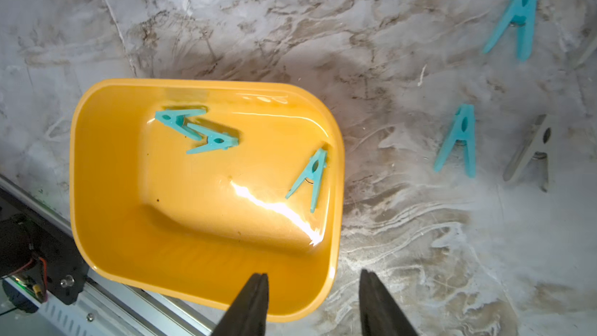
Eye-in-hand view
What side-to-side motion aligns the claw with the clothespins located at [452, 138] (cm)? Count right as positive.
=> 11.0
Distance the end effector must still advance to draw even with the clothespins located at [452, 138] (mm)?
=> 118
